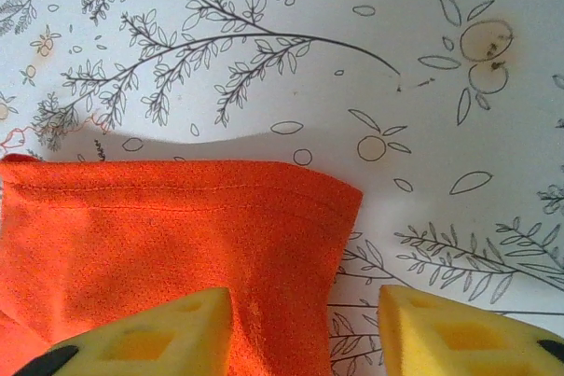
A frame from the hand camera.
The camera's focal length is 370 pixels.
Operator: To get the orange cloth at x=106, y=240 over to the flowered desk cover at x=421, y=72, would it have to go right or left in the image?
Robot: Right.
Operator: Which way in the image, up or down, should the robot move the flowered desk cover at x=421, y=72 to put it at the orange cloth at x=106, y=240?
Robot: Down.
